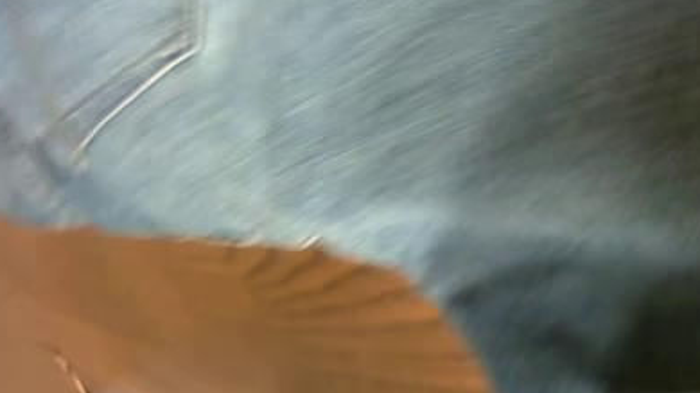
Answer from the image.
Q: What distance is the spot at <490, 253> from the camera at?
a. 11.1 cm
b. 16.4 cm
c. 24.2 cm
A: b. 16.4 cm
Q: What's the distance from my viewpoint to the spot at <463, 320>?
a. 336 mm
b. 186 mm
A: b. 186 mm
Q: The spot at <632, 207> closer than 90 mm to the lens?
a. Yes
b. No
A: b. No
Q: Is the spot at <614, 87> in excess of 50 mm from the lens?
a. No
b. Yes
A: b. Yes
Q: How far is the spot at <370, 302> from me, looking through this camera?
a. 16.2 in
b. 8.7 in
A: b. 8.7 in
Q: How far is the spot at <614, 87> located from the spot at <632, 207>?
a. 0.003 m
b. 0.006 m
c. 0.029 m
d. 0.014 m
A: c. 0.029 m
